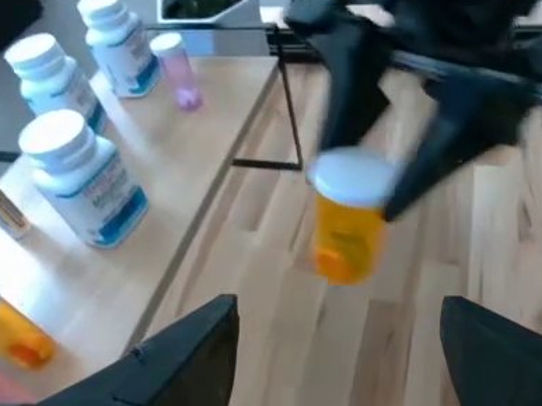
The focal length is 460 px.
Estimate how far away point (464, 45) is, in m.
0.225
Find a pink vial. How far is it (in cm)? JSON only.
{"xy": [167, 46], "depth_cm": 36.8}
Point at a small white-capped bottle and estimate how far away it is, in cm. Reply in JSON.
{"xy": [55, 87], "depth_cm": 36.2}
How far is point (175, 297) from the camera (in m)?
0.466
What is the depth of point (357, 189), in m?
0.197
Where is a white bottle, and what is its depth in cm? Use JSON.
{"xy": [86, 184], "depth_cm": 28.4}
